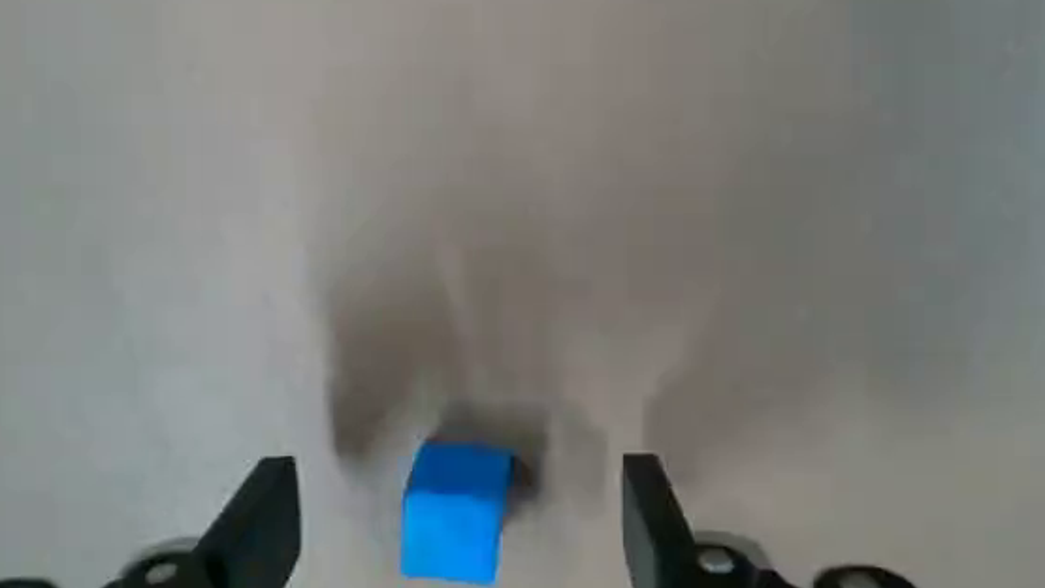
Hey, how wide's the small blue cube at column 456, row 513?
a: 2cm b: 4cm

a

